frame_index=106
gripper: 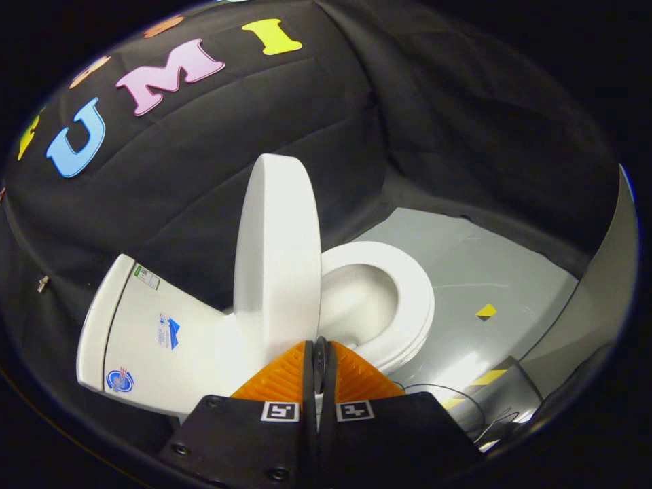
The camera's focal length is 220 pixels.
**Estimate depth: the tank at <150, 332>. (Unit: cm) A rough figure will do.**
Roughly 27 cm

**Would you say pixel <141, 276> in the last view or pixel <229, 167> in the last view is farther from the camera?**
Pixel <229, 167> in the last view

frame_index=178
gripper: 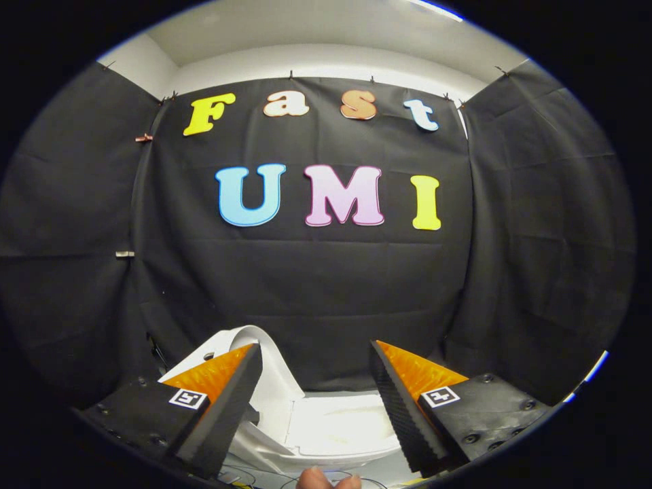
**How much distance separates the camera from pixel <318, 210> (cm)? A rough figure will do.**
Roughly 97 cm

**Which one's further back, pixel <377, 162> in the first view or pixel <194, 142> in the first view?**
Pixel <377, 162> in the first view

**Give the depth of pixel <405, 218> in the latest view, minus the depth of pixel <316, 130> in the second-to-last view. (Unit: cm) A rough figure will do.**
25 cm

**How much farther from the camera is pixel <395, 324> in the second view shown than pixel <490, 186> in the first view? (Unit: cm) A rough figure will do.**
29 cm

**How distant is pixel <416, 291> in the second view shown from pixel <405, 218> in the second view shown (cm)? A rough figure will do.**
Roughly 42 cm

